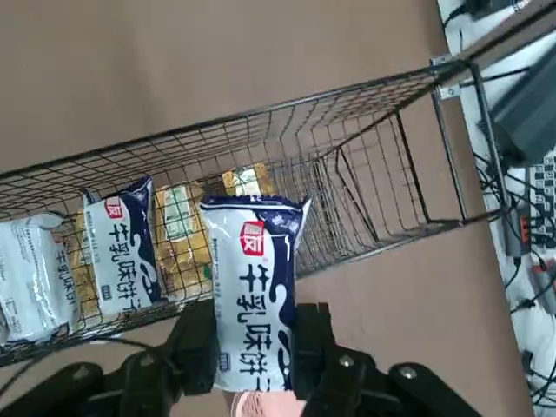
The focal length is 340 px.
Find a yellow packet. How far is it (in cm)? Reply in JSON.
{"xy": [252, 178], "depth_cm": 41.3}
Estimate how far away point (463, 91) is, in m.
0.644
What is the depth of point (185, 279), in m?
0.354
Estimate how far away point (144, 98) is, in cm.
58.1
